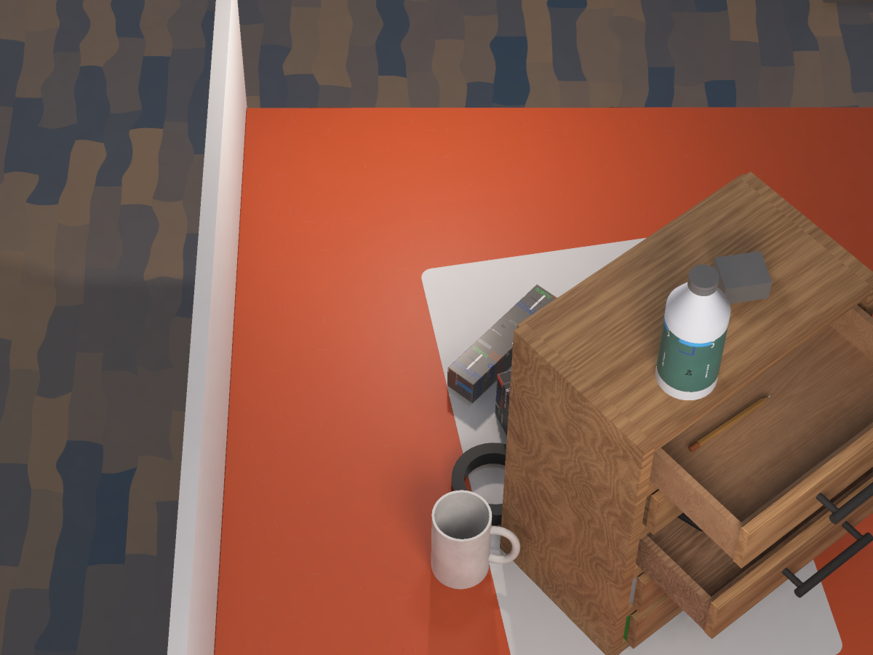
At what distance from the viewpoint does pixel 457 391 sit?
2726 millimetres

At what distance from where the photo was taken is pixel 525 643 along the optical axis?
2.51m

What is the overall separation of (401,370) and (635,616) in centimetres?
50.2

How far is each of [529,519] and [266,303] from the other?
1.798ft

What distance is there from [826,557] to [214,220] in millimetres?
856

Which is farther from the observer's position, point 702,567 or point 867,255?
point 867,255

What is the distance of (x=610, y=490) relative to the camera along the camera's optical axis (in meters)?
2.25

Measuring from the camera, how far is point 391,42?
395.9 cm

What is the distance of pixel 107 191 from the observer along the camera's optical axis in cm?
373.0

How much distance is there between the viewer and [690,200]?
2935mm

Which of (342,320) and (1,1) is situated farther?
(1,1)

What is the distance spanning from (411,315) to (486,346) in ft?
0.44

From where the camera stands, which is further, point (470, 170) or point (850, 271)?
point (470, 170)

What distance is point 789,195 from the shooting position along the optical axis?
2.94 metres

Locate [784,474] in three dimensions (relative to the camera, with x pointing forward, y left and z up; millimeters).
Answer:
(2228, -369, -156)

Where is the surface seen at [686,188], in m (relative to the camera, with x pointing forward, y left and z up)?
(2.948, -0.350, 0.194)

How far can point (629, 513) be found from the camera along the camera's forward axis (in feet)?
7.37
